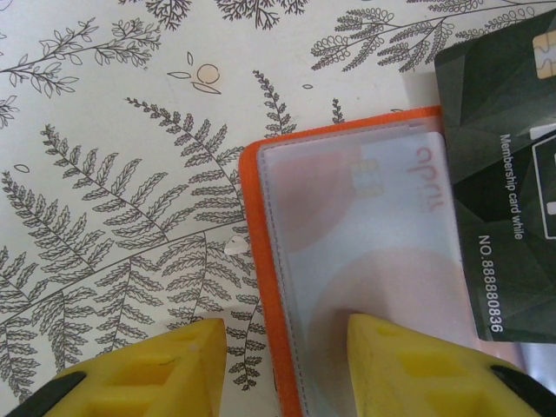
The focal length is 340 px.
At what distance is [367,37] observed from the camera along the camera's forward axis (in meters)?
0.115

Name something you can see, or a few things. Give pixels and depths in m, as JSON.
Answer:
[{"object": "orange card holder", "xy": [261, 261], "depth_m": 0.103}]

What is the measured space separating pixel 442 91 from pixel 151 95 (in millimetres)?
93

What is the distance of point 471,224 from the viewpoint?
9.8cm

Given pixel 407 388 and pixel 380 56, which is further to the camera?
pixel 380 56

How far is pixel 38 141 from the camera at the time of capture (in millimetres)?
111

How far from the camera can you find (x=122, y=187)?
10.8cm

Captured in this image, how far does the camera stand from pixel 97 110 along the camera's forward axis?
112 mm

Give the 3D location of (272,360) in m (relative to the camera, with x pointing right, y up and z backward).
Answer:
(-0.003, -0.045, -0.101)

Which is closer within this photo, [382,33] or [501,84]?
[501,84]

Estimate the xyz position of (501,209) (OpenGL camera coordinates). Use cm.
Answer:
(6.1, 0.0, -9.2)

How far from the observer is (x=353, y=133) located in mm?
107

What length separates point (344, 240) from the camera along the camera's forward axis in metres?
0.102

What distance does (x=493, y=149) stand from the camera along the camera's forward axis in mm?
93

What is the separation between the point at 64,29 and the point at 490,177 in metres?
0.145

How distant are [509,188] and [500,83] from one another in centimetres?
2.8

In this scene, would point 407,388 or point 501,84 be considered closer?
point 407,388

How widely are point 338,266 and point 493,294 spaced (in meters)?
0.044
